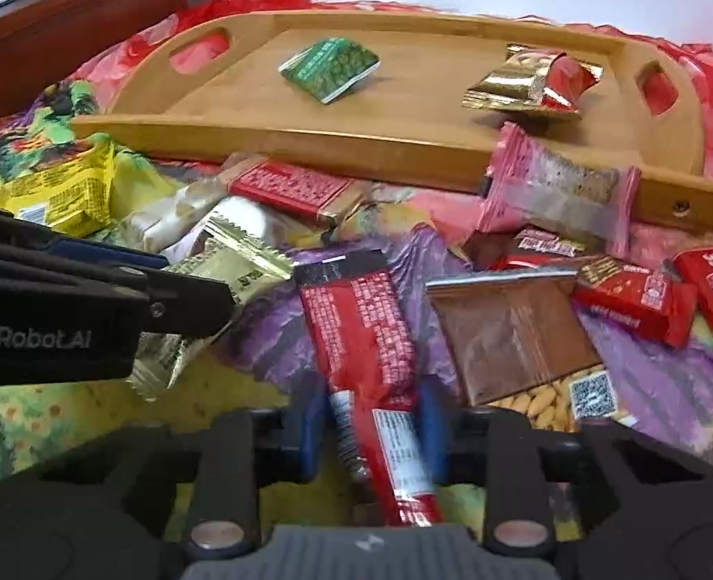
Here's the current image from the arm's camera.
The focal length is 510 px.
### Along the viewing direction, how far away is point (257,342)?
about 18.8 centimetres

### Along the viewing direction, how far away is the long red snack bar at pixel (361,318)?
about 15.1 centimetres

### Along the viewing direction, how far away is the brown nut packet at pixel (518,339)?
about 16.5 centimetres

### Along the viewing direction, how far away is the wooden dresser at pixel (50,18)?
about 47.6 centimetres

